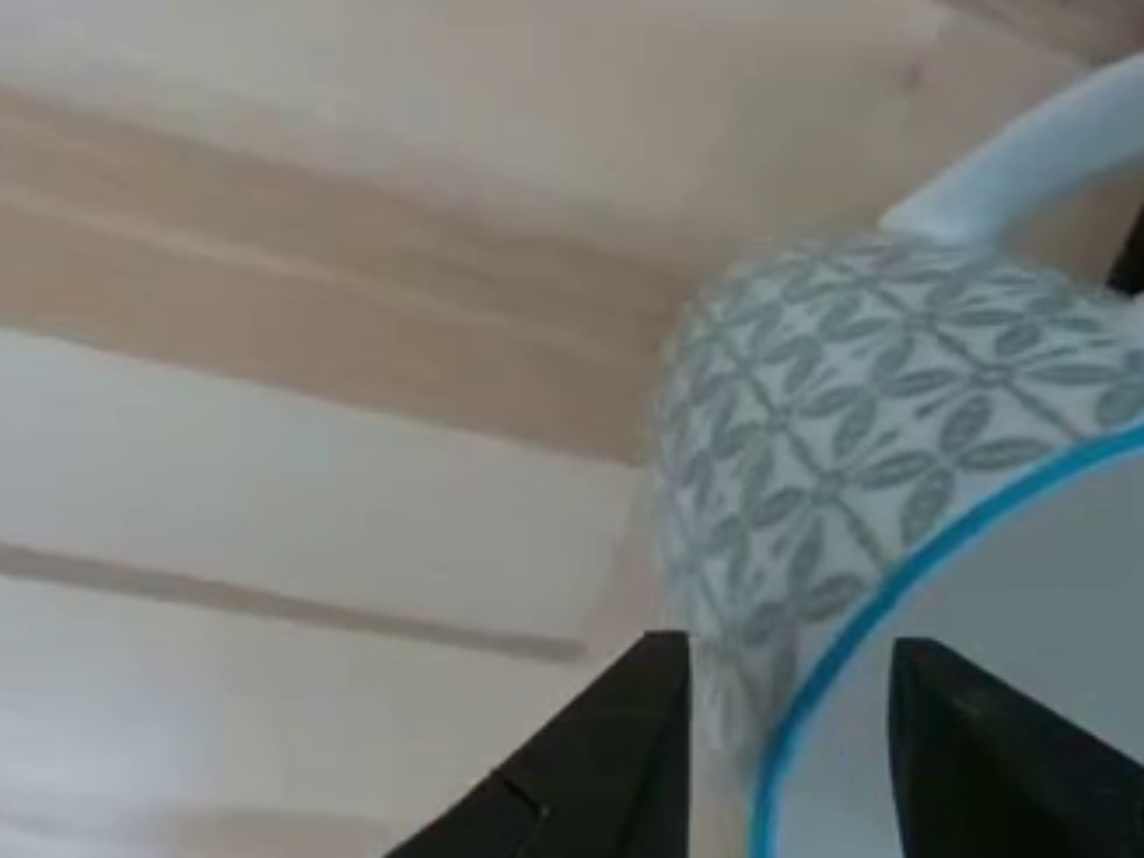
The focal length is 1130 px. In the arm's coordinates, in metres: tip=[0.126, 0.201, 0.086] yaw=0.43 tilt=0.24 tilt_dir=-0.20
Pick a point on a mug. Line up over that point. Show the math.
Mug: pixel (1026, 467)
Where the gripper would land: (802, 682)
Offset right in the image ≈ 0.020 m
Offset up in the image ≈ 0.022 m
Image right, in the arm's axes = (cos(yaw), sin(yaw)) = (cos(0.43), sin(0.43)) = (0.909, 0.417)
Image up, in the arm's axes = (-sin(yaw), cos(yaw)) = (-0.417, 0.909)
Move = offset right · image right + offset up · image up = 0.020 · (0.909, 0.417) + 0.022 · (-0.417, 0.909) = (0.009, 0.028) m
Goal = tip + move = (0.126, 0.201) + (0.009, 0.028) = (0.135, 0.229) m
Distance to move = √(0.009² + 0.028²) = 0.029 m
Lined up already (within 0.02 m)? 0.029 ≥ 0.02, so no
